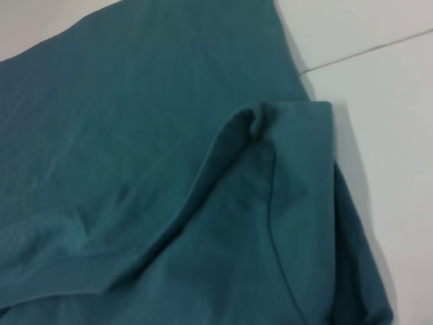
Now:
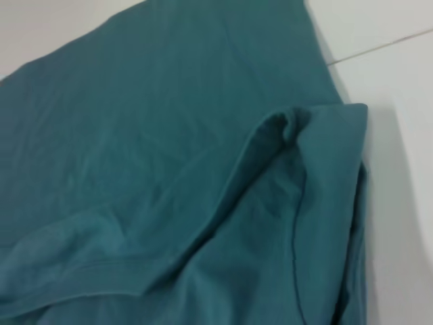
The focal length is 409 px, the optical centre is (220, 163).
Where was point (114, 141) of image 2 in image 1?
[81, 141]
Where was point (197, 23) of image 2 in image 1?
[169, 25]
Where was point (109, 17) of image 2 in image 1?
[81, 18]
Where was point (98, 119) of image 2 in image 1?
[66, 119]
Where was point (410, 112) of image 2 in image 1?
[374, 112]
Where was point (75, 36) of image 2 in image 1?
[46, 36]
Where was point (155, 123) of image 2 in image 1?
[125, 123]
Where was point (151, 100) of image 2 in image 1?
[121, 100]
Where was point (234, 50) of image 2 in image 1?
[205, 51]
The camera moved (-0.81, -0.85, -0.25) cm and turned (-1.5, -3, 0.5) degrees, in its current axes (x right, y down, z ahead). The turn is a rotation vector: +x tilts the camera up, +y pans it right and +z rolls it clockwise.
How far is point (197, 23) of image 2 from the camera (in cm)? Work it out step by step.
Match in image 1: (169, 25)
Lens distortion: small
Without the rotation = (169, 25) rotated by (1.5, 3, -0.5) degrees = (189, 14)
Parallax in y = 14 - 23 = -9 px, too small to triangulate
Depth ~ 43.4 cm
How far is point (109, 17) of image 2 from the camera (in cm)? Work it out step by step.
Match in image 1: (81, 18)
Lens distortion: small
Without the rotation = (81, 18) rotated by (1.5, 3, -0.5) degrees = (102, 9)
Parallax in y = 9 - 17 = -8 px, too small to triangulate
Depth ~ 52.6 cm
